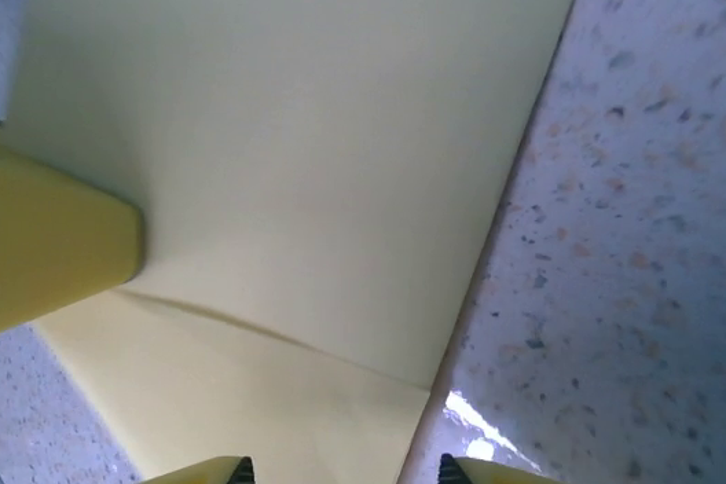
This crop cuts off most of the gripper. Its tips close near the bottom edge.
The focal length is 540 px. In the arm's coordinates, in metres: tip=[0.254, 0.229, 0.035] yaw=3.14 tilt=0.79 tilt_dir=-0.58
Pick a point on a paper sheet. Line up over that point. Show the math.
Paper sheet: pixel (224, 384)
Where the gripper would land: (437, 435)
Error right in the picture ~ -0.051 m
Error up in the picture ~ 0.007 m
Picture right, in the arm's axes = (cos(yaw), sin(yaw)) = (cos(3.14), sin(3.14)) = (-1.000, 0.002)
Picture up, in the arm's axes = (-sin(yaw), cos(yaw)) = (-0.002, -1.000)
Move = error right * picture right + error up * picture up = -0.051 * (-1.000, 0.002) + 0.007 * (-0.002, -1.000) = (0.051, -0.007) m
New position = tip + move = (0.254, 0.229) + (0.051, -0.007) = (0.305, 0.222) m
Length of the move = sqrt(0.051**2 + (-0.007)**2) = 0.051 m
Lined up before the move (within 0.02 m)? 0.051 >= 0.02, so no
